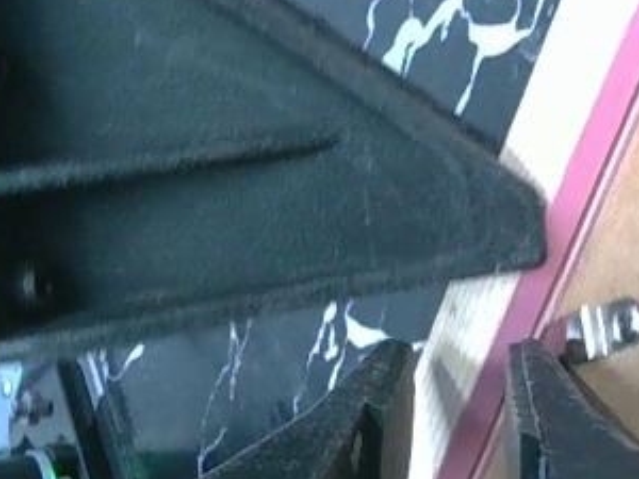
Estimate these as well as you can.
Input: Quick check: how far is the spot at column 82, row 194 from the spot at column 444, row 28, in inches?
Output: Somewhere around 3.9 in.
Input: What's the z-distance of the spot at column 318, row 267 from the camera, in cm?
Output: Close to 13.2 cm.
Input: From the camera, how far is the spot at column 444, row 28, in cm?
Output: I'd say 20.1 cm.
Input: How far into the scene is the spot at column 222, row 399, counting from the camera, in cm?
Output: The depth is 27.9 cm.
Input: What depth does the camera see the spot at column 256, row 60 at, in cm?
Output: Roughly 12.9 cm.
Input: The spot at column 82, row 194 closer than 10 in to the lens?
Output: yep
